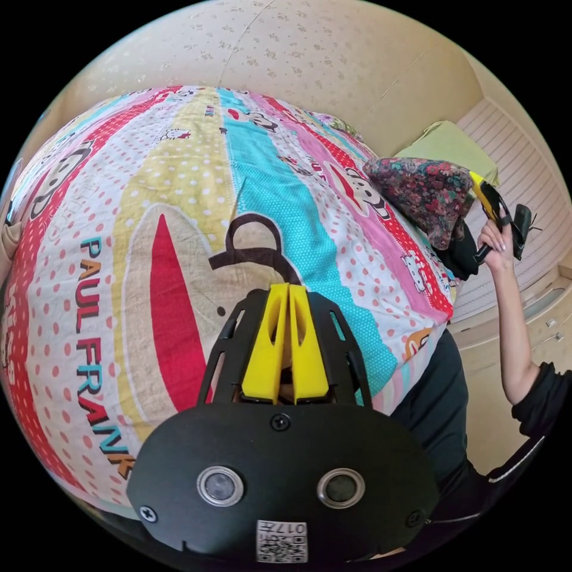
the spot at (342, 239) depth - 19.9 centimetres.
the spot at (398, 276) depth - 25.4 centimetres.
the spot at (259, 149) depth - 25.1 centimetres.
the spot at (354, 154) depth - 65.6 centimetres.
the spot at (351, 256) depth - 19.5 centimetres.
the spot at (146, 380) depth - 7.2 centimetres.
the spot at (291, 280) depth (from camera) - 15.9 centimetres.
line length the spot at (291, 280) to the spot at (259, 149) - 28.1 centimetres.
